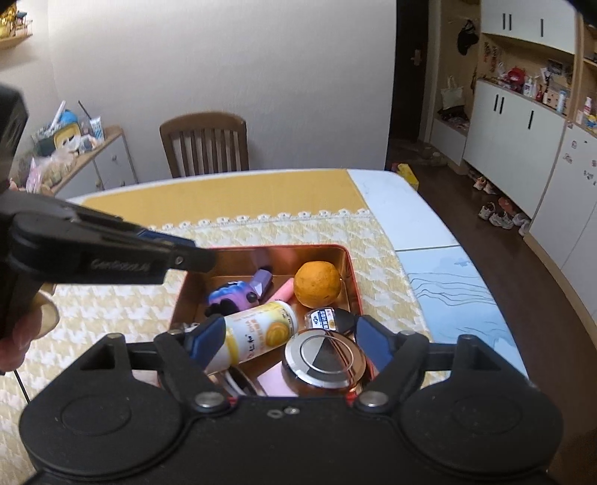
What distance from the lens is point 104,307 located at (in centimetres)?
33.1

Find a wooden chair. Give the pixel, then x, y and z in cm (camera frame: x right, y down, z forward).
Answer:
[205, 146], at (-39.7, -49.3, 114.7)

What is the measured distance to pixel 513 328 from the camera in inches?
41.15

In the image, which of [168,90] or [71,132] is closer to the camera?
[71,132]

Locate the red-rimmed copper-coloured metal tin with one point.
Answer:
(350, 272)

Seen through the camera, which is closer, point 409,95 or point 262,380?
point 262,380

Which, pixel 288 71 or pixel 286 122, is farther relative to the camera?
pixel 286 122

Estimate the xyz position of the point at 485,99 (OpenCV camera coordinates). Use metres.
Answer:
(1.590, -1.287, 1.616)

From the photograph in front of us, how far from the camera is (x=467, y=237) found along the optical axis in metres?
1.585

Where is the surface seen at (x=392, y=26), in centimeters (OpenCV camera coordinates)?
(44.2, -101.8, 86.2)

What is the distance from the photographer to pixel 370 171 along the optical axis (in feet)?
1.978

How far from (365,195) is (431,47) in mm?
2848

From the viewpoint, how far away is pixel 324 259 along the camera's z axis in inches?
13.21

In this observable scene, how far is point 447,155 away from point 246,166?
7.558ft

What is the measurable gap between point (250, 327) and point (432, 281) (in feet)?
0.866

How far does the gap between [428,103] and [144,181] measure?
2.824m

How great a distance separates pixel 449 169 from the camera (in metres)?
2.370

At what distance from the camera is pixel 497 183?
1762mm

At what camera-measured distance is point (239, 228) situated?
453mm
